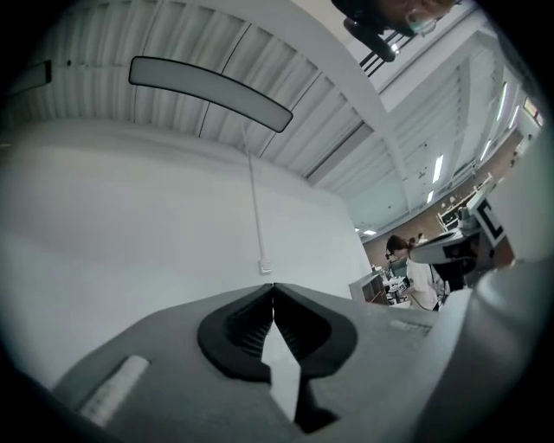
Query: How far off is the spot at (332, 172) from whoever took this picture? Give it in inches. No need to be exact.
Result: 68 in.
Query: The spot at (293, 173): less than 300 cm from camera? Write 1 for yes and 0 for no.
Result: 1
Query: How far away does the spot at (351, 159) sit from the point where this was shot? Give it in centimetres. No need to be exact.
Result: Somewhere near 159 cm.
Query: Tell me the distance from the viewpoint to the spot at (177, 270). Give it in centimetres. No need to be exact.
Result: The camera is 53 cm from the spot at (177, 270).
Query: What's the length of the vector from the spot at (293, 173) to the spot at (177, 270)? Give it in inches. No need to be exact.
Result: They're about 68 in apart.
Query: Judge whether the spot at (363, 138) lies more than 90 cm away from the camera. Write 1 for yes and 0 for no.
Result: 1
